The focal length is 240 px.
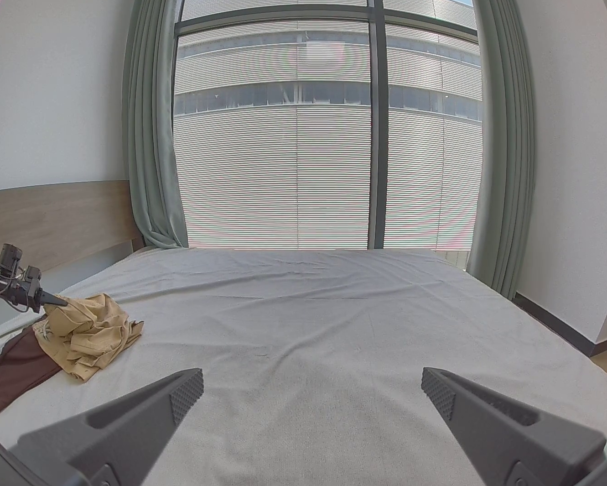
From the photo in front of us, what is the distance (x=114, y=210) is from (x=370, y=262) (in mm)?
1534

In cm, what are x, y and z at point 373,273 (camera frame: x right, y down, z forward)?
(31.3, 13.4, 103.0)

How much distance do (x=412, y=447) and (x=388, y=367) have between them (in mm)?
198

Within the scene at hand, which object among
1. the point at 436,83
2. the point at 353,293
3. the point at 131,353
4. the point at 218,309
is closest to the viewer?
the point at 131,353

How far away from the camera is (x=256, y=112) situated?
4.609 feet

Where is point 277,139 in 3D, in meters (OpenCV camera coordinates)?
(-0.172, -0.660, 1.444)

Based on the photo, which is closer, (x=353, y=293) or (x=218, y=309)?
(x=218, y=309)

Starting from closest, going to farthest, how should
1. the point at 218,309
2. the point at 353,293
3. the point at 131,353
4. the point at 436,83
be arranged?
the point at 131,353
the point at 218,309
the point at 353,293
the point at 436,83

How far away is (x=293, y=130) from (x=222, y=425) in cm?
151.0

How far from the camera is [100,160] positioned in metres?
1.134

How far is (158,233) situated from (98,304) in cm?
99.3

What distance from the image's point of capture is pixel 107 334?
1.623ft

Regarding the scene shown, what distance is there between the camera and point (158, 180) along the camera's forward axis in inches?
53.89

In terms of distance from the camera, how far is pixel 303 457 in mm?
277

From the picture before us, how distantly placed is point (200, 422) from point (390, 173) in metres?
1.488

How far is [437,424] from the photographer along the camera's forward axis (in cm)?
29.8

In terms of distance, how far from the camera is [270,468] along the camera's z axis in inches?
10.22

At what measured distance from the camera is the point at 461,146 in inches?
51.41

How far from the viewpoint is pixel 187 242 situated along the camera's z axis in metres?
1.565

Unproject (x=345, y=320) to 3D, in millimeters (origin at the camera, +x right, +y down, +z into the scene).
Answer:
(123, 225, 663)

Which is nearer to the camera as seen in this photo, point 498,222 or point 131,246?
point 498,222

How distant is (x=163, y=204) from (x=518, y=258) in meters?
2.453
